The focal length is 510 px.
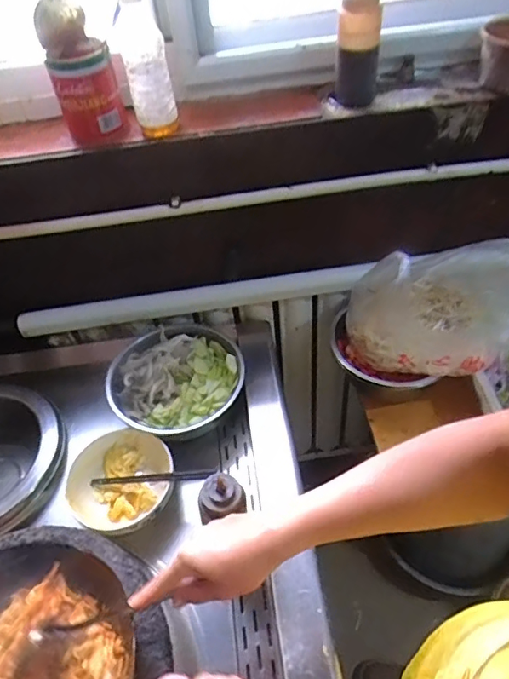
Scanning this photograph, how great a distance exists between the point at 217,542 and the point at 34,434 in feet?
1.983

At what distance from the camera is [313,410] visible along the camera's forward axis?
1.352 meters

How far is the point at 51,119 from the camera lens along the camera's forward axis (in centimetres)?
86.2

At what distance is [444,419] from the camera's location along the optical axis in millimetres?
950

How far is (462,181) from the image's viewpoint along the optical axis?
0.975 m

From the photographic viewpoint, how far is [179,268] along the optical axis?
1000 millimetres

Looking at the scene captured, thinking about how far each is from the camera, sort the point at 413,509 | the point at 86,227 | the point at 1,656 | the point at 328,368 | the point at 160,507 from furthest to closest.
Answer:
1. the point at 328,368
2. the point at 86,227
3. the point at 160,507
4. the point at 1,656
5. the point at 413,509

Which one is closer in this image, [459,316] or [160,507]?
[160,507]

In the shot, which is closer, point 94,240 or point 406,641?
point 94,240

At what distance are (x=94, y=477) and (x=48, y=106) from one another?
615mm

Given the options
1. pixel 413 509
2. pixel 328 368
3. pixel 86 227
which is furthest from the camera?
pixel 328 368

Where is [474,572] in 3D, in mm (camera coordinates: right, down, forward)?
(570, 604, 1331)

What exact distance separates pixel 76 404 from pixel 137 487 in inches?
12.43

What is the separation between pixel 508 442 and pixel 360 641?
3.667ft

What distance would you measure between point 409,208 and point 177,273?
47.6 centimetres

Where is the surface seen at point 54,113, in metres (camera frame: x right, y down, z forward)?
(-0.333, -0.376, 0.858)

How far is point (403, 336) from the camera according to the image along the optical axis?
92.2 centimetres

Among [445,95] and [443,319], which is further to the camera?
[443,319]

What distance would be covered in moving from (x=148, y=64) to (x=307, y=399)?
33.15 inches

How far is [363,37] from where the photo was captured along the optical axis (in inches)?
29.35

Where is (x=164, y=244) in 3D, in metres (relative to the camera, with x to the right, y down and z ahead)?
(-0.167, -0.178, 0.959)

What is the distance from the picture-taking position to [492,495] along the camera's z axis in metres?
0.430

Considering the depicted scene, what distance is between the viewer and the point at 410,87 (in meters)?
0.896
